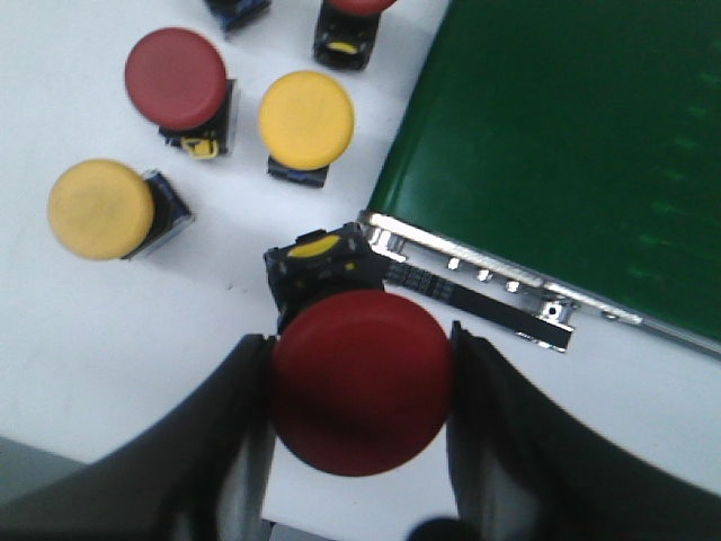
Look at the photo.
<question>From the yellow button at (101,209), how far is the red button at (176,76)?</question>
<answer>Estimated: 2.3 inches.</answer>
<question>Would the red button at (176,76) go between two walls 3 inches apart? (yes/no)</question>
<answer>yes</answer>
<question>Tell me how far into the scene the red button at (176,76) sits, measured from the camera.</question>
<answer>8.4 inches.</answer>
